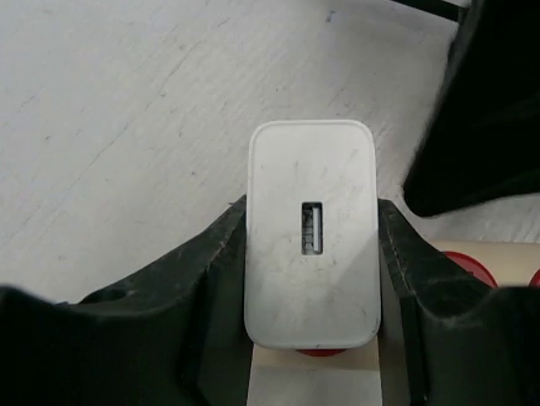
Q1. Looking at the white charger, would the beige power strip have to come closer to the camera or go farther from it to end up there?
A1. closer

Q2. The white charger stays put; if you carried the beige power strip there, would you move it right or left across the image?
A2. left

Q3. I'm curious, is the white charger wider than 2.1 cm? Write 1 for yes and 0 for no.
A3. 1

